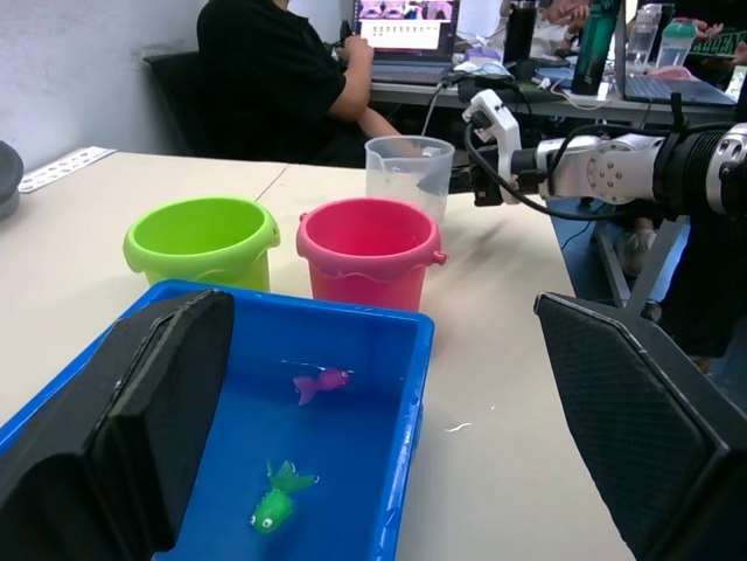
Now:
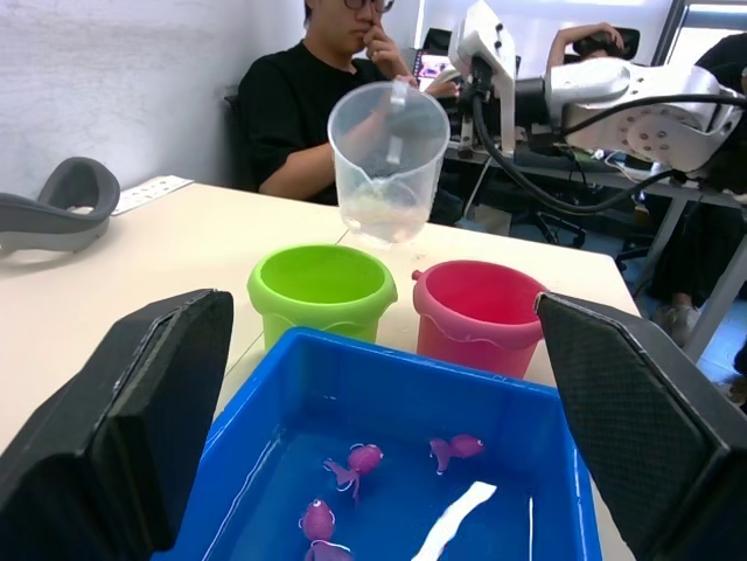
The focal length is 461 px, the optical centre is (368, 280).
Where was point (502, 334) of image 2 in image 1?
[373, 266]
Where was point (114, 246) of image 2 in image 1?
[26, 223]
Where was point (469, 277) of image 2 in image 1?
[357, 214]
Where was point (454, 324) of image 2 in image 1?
[327, 261]
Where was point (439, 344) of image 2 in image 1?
[318, 281]
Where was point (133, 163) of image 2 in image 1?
[46, 136]
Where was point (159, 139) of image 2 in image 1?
[73, 109]
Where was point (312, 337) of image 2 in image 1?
[179, 287]
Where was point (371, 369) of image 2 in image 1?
[240, 313]
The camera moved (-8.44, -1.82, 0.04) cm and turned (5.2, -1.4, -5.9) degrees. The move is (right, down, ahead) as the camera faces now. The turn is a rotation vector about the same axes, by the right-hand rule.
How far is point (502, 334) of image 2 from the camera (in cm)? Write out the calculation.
Same point in image 1: (373, 266)
Lens distortion: small
Corrected for the turn = (373, 266) rotated by (-5.2, 1.4, 5.9) degrees = (384, 309)
Disparity in x = 384 − 502 = -118 px
Pixels from centre = 384 − 368 = 16 px
Depth = (focal length × move right − pixels from centre × move ahead) / disparity = (461 × (-8.44) − 16 × 0.04) / (-118) = (-3890.84 − 0.64) / (-118) = -3891.48 / (-118) = 33.0 cm
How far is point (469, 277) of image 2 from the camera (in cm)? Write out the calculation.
Same point in image 1: (357, 214)
Lens distortion: small
Corrected for the turn = (357, 214) rotated by (-5.2, 1.4, 5.9) degrees = (373, 256)
Disparity in x = 373 − 469 = -96 px
Pixels from centre = 373 − 368 = 5 px
Depth = (focal length × move right − pixels from centre × move ahead) / disparity = (461 × (-8.44) − 5 × 0.04) / (-96) = (-3890.84 − 0.2) / (-96) = -3891.04 / (-96) = 40.5 cm
